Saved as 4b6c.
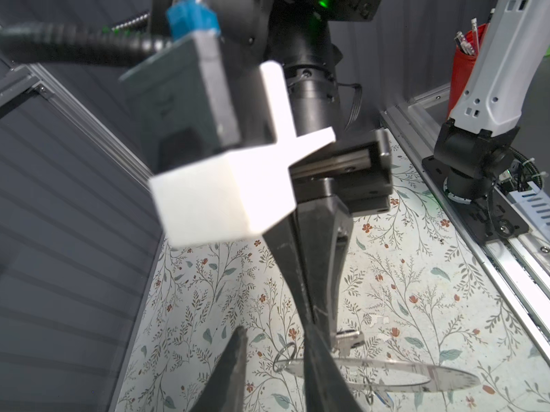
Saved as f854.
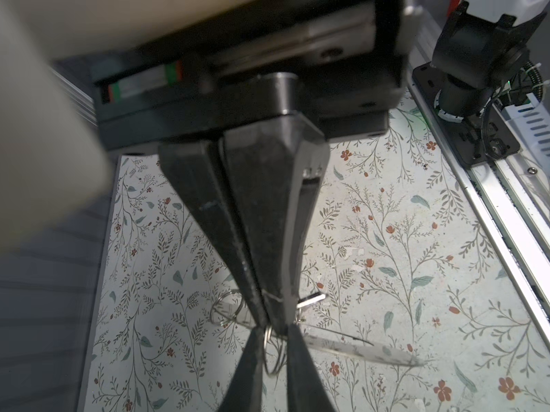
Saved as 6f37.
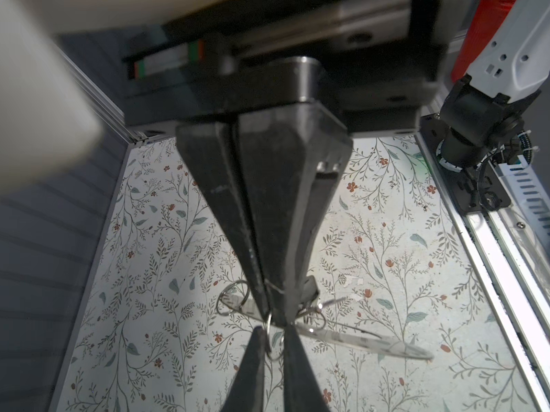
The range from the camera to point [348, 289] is 14.4 in.
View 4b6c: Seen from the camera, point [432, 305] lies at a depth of 13.9 in.
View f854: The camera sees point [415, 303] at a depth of 12.1 in.
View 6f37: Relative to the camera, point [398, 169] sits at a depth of 17.0 in.
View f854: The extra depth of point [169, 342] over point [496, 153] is 3.5 in.
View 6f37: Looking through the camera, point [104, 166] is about 24.4 in away.
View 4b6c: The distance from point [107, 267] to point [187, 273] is 7.5 in.
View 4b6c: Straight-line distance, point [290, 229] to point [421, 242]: 15.1 in.
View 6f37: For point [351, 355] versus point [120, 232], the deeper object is point [120, 232].
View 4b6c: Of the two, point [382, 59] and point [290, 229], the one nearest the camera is point [290, 229].
